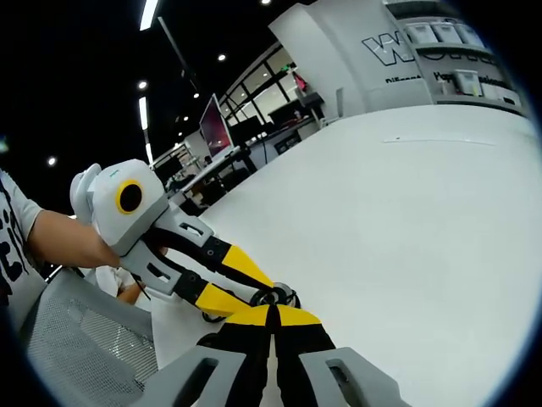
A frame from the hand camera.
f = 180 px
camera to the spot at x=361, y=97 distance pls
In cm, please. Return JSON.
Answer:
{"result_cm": 151}
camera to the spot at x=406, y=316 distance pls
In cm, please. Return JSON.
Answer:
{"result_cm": 8}
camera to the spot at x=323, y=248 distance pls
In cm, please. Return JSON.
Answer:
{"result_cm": 18}
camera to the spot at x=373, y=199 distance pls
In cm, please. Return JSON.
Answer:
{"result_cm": 20}
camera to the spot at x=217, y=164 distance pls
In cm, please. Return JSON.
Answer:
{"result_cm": 60}
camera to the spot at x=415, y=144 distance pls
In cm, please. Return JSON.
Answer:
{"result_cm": 26}
